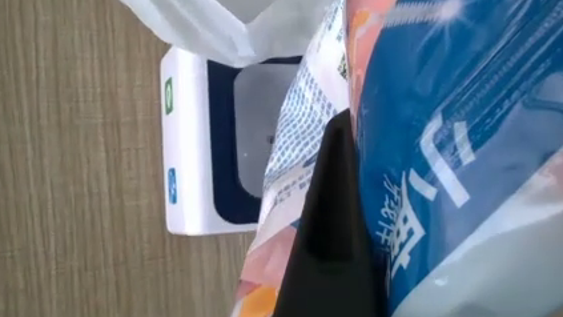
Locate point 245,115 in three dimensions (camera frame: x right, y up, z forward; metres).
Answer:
(-0.016, 0.020, 0.202)

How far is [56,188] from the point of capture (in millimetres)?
228

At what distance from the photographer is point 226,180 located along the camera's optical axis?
0.196 metres

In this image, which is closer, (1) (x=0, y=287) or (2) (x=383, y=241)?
(2) (x=383, y=241)

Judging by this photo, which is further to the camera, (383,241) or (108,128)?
(108,128)

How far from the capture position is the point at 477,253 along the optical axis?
0.058 m

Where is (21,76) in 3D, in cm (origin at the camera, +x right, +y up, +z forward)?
(-12.6, 4.0, 22.7)

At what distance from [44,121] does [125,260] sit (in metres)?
0.080

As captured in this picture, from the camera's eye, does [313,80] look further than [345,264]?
Yes

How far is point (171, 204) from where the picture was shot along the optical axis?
0.223 m

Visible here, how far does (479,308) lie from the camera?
61 mm

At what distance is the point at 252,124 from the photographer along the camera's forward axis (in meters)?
0.203

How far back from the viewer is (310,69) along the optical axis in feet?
0.440

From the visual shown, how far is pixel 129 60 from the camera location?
0.802 ft

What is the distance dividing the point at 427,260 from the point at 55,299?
8.38 inches

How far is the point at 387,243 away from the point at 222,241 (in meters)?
0.190

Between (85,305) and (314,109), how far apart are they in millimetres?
169

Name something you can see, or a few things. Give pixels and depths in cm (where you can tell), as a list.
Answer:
- scanner (216, 143): 19.7 cm
- pouch (503, 143)
